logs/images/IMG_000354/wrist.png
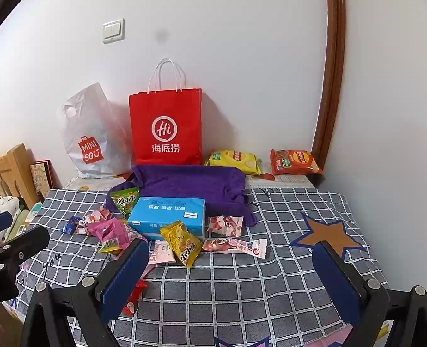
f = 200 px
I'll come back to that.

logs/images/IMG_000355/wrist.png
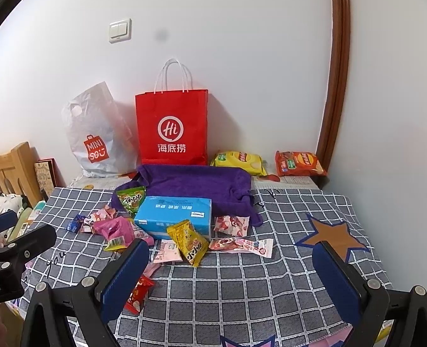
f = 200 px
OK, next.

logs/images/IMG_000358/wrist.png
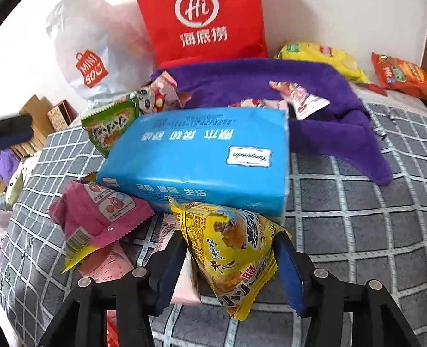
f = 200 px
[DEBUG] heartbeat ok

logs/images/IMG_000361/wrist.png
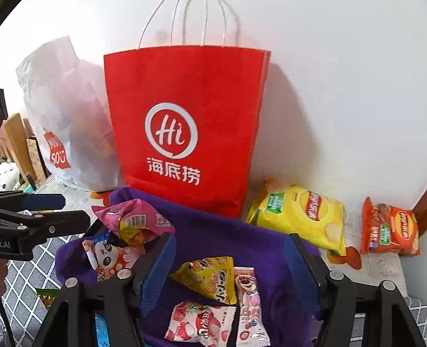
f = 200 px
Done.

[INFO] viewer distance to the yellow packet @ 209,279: 204 mm.
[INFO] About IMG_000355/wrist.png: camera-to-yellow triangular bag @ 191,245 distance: 329 mm.
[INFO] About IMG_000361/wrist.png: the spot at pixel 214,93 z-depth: 208 mm.
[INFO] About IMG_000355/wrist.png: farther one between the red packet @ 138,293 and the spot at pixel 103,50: The spot at pixel 103,50.
